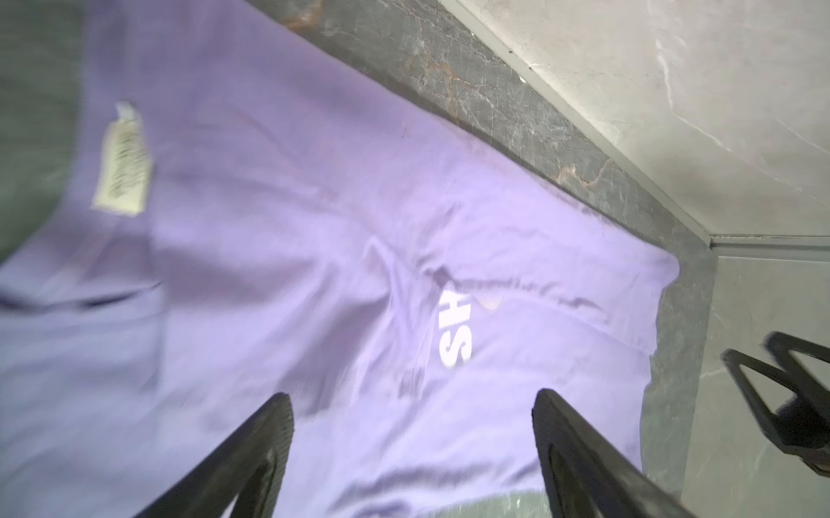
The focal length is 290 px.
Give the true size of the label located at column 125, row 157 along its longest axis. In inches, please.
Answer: Around 1.9 in long.
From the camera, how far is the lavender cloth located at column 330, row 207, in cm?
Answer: Approximately 18.8 cm.
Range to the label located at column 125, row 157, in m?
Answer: Roughly 0.139 m from the viewpoint.
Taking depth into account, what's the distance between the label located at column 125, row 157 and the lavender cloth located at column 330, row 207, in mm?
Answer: About 98 mm apart.
